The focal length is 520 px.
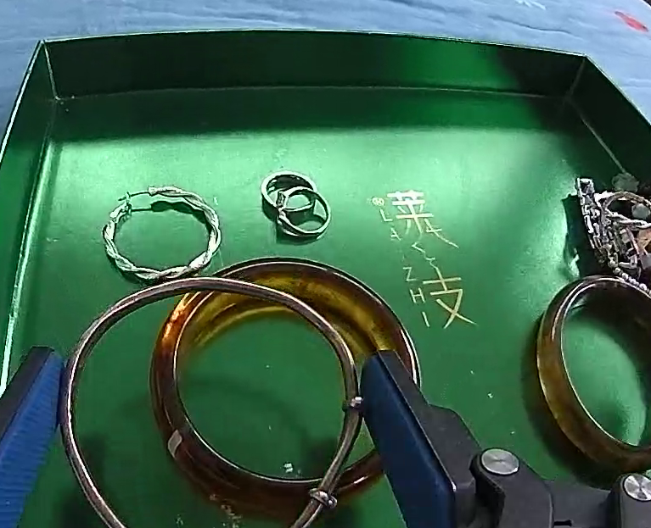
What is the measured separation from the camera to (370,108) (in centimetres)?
24.2

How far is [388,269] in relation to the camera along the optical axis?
18.5 centimetres

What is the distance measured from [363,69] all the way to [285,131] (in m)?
0.057

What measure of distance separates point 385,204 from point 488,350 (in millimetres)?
70

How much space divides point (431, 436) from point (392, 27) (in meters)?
0.300

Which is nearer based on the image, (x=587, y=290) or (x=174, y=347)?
(x=174, y=347)

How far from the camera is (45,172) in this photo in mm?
182

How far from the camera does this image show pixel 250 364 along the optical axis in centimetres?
15.3

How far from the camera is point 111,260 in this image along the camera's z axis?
0.166m

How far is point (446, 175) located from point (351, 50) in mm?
75

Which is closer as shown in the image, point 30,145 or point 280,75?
point 30,145

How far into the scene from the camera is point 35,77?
0.179 metres

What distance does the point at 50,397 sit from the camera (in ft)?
0.321

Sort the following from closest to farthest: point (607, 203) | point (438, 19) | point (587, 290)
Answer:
1. point (587, 290)
2. point (607, 203)
3. point (438, 19)

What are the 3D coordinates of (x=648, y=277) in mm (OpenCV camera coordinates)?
(142, 9, 196)

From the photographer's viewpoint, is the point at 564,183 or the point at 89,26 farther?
the point at 89,26

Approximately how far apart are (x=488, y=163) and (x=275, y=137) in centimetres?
10.0

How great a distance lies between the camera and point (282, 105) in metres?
0.230

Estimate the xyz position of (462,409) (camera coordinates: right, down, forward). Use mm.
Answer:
(44, 46, 157)

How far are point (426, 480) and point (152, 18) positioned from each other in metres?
0.298

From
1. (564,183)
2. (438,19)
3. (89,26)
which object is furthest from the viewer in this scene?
(438,19)

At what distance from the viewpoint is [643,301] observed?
18.3 centimetres

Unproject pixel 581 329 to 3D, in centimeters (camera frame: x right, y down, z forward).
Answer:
(10.0, 2.6, 18.4)
